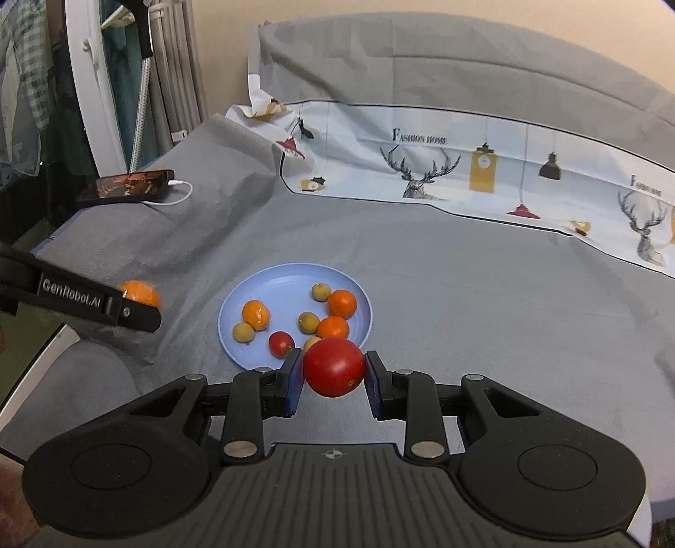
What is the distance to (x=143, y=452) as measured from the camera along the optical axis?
4.8cm

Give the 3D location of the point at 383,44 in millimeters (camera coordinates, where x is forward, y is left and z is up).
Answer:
(572, -103, 516)

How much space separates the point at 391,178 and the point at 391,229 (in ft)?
0.673

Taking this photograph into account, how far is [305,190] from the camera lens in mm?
689

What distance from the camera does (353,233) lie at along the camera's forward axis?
1.836 ft

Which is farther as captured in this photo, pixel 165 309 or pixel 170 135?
pixel 170 135

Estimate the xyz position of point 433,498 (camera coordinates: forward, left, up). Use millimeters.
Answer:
(42, -16, -38)

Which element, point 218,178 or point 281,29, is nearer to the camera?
point 218,178

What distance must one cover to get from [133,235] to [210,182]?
16.6 cm

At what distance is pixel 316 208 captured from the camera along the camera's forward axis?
24.74 inches

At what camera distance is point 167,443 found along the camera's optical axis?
0.052 metres

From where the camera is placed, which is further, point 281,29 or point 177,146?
point 281,29

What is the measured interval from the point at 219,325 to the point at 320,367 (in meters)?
0.280

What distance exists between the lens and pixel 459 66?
543 millimetres

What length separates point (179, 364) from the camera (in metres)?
0.348

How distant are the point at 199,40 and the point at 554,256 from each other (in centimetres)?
122.7

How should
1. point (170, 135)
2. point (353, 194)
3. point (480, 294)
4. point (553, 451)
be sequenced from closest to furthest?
point (553, 451), point (480, 294), point (353, 194), point (170, 135)

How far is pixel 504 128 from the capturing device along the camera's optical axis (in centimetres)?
57.4

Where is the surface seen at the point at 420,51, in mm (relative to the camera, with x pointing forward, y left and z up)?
(555, -181, 490)

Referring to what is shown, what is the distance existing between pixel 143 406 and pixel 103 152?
1.196 m

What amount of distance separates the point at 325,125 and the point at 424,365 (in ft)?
1.891

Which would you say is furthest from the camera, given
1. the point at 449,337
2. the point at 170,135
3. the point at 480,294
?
the point at 170,135

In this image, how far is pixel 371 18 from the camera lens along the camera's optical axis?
0.553 metres
